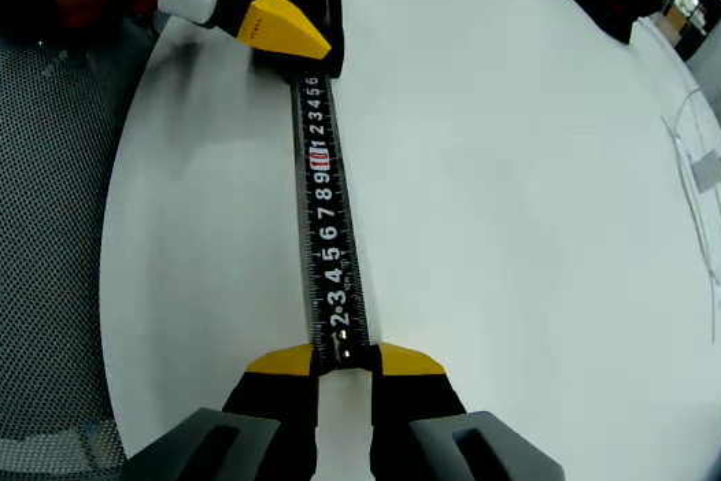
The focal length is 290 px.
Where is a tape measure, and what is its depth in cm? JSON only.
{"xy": [332, 273], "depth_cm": 11.7}
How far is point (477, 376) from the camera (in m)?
0.117
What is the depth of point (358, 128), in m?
0.168
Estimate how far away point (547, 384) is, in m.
0.110
